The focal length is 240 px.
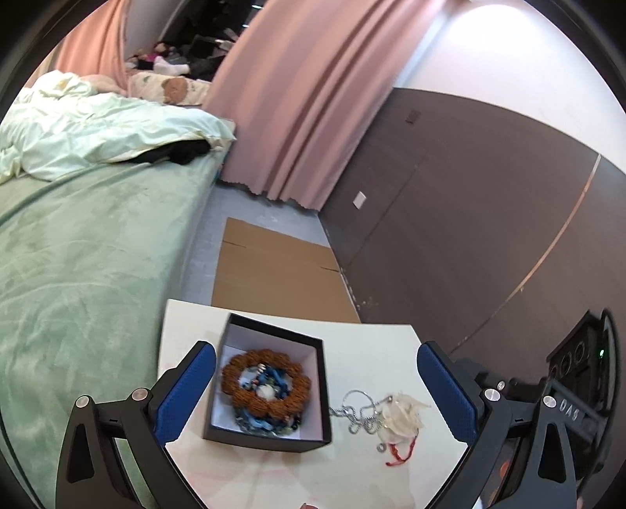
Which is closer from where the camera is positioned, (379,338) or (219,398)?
(219,398)

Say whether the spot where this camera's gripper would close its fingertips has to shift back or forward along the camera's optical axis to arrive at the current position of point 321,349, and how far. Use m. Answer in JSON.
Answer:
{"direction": "forward", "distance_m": 0.113}

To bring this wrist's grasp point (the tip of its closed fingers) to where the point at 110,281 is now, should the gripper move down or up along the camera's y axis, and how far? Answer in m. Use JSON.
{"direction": "up", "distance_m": 0.023}

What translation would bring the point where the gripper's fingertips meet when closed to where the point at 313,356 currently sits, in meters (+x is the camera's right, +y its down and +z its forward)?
(-0.001, 0.055, 0.116)

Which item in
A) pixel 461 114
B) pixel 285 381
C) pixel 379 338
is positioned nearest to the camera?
pixel 285 381

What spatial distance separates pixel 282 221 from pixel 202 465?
1.457m

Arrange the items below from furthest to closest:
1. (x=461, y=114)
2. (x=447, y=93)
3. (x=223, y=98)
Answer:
(x=223, y=98) → (x=447, y=93) → (x=461, y=114)

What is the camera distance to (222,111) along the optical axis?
3.783 ft

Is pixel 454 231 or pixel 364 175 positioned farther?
pixel 364 175

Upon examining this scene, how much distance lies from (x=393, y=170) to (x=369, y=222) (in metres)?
0.314

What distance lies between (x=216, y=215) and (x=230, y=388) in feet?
3.952

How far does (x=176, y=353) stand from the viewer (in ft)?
0.690

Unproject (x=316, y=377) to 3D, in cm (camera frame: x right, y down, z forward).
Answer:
(0.1, 10.5, 22.6)

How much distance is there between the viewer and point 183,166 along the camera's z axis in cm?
52.9

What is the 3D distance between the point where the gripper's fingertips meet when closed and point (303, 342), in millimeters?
123

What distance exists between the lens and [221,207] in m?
1.294

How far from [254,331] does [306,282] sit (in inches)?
36.63

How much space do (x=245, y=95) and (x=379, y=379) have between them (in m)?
1.534

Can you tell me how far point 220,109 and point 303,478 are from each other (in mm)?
1639

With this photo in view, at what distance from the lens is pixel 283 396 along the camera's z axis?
209 millimetres

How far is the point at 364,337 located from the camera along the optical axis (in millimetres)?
374

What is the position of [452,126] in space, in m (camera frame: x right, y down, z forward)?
(0.625, -0.660, 0.812)

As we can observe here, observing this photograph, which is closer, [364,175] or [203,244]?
[203,244]

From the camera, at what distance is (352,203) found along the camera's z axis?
56.52 inches

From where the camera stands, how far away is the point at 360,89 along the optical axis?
117.9cm

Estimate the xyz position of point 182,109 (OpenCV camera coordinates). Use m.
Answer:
(-0.426, -0.520, 0.554)

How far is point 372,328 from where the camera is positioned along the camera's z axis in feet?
1.317
